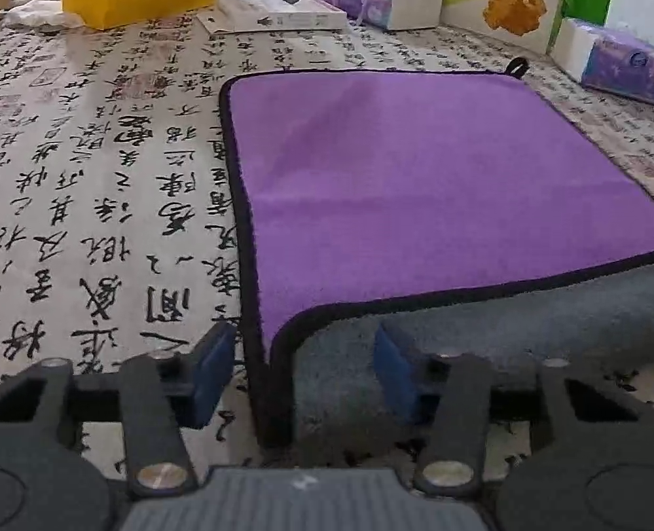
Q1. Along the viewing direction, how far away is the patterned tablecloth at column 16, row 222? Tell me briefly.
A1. That's 8.4 inches.

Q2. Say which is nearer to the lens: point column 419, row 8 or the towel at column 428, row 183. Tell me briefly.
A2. The towel at column 428, row 183 is closer to the camera.

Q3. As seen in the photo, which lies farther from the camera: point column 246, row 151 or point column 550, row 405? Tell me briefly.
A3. Point column 246, row 151 is further away.

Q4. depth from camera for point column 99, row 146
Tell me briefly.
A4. Depth: 10.8 inches.

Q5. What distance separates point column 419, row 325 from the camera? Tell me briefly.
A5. Looks like 7.0 inches.

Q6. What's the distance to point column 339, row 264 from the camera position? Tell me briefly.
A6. Maybe 8.4 inches.

